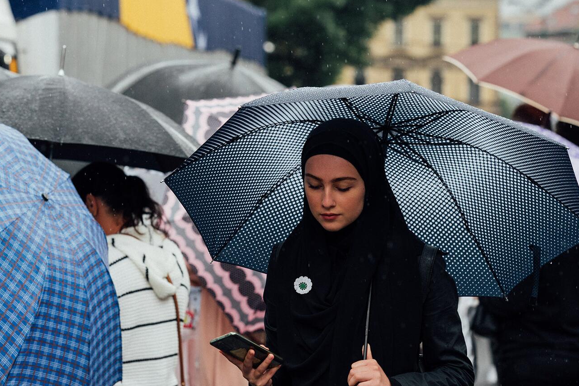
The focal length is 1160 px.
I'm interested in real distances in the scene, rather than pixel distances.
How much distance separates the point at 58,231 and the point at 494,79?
124 inches

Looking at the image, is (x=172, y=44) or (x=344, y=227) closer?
(x=344, y=227)

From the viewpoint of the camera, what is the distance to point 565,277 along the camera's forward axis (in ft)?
17.8

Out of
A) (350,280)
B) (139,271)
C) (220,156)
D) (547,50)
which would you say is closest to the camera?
(350,280)

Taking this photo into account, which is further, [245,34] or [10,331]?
[245,34]

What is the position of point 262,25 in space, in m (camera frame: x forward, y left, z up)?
(21.68, 0.51, 3.11)

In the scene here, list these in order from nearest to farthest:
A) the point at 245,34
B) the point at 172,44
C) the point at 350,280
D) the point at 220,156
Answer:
the point at 350,280, the point at 220,156, the point at 172,44, the point at 245,34

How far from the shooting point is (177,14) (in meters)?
16.5

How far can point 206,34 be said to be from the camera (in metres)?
18.0

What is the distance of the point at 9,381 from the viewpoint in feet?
11.6

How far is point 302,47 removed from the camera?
103ft

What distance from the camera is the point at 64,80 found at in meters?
4.96

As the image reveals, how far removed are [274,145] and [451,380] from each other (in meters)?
1.08

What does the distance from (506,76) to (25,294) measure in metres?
3.52

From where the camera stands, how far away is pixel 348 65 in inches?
1334

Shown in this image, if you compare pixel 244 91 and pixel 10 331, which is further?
pixel 244 91

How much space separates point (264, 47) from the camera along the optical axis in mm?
22273

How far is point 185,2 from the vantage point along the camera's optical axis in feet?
55.2

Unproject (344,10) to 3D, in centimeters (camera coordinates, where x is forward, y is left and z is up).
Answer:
(3186, -151, 500)

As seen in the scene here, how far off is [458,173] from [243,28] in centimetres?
1663

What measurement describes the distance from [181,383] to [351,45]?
27.7 metres

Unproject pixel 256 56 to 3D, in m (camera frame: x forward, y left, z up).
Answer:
(21.61, 0.62, 2.54)

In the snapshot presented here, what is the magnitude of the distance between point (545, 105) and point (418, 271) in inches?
110
